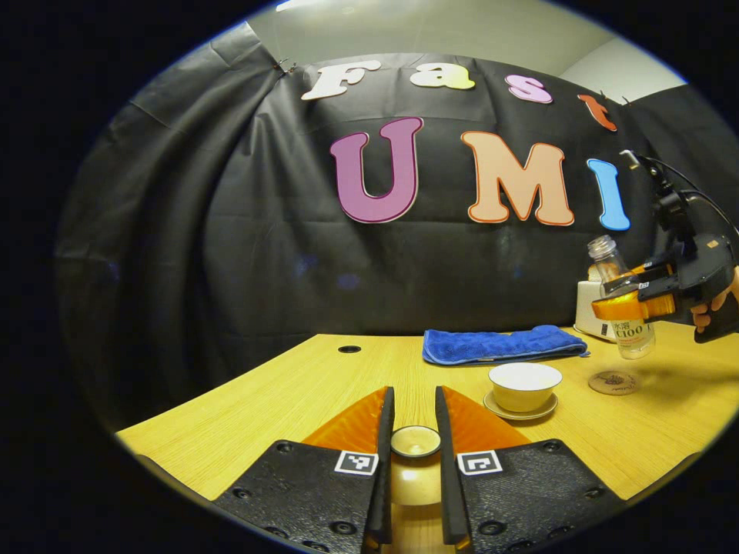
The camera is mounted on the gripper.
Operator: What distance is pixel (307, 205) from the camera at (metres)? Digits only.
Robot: 0.672
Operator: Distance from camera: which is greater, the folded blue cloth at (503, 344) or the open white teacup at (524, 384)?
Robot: folded blue cloth
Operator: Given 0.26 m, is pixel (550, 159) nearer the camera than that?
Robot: no
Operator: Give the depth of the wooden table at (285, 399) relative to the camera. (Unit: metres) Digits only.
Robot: 0.283
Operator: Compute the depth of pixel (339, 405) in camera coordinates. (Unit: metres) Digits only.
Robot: 0.274
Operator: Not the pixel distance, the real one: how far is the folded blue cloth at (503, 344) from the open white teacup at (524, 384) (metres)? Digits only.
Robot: 0.203
